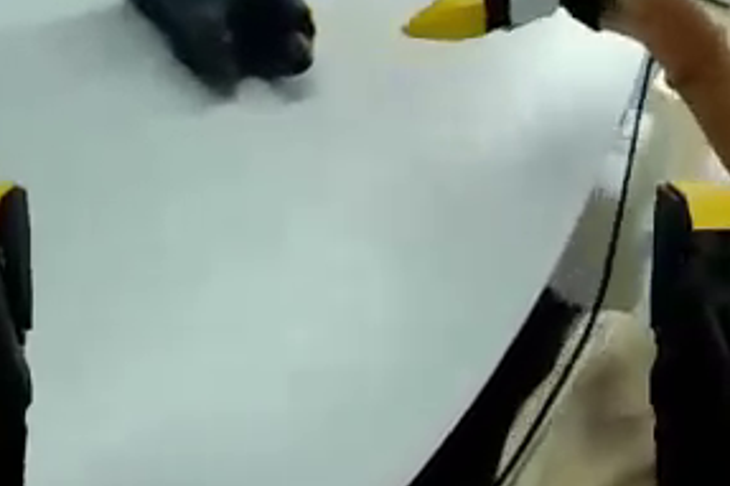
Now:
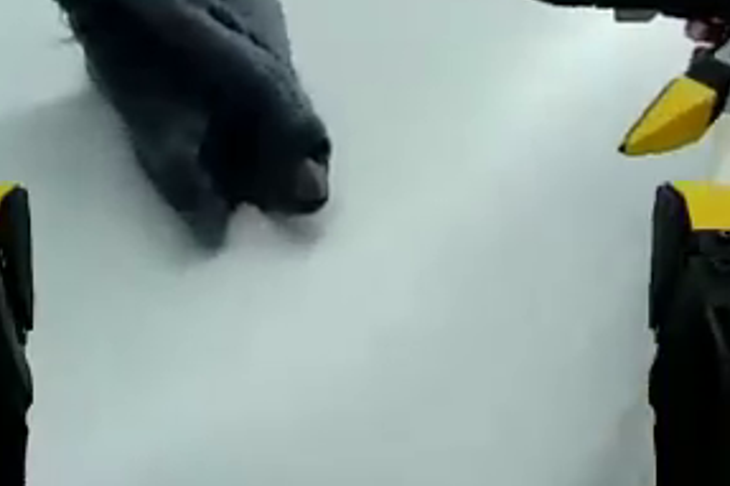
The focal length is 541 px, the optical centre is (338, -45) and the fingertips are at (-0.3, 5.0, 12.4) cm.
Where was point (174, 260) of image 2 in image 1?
[194, 103]
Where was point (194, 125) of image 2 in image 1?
out of view
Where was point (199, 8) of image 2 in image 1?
out of view
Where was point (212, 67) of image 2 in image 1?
out of view
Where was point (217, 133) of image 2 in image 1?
[237, 5]
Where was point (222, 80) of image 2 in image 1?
out of view
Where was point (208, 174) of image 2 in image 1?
[230, 31]
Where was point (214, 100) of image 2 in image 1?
out of view
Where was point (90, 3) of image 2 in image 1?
out of view
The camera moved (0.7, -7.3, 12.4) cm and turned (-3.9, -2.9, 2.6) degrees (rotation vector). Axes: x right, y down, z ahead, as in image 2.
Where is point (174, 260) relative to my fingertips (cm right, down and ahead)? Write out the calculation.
In image 1: (194, 103)
Lens distortion: too large to triangulate
Estimated depth ≈ 22.6 cm
Right of the camera ≈ -8.1 cm
Down from the camera ≈ 15.0 cm
From the fingertips = (right, down, depth) - fingertips = (-8.1, 15.0, 22.6) - (-0.3, 5.0, 12.4) = (-7.8, 10.0, 10.2) cm
Is that point where the fingertips would close? no
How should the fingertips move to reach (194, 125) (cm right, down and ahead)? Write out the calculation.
In image 1: out of view, so can't triangulate
Estimated depth ≈ 24.5 cm
Right of the camera ≈ -6.9 cm
Down from the camera ≈ 8.2 cm
From the fingertips = (right, down, depth) - fingertips = (-6.9, 8.2, 24.5) - (-0.3, 5.0, 12.4) = (-6.6, 3.2, 12.1) cm
Is that point where the fingertips would close? no
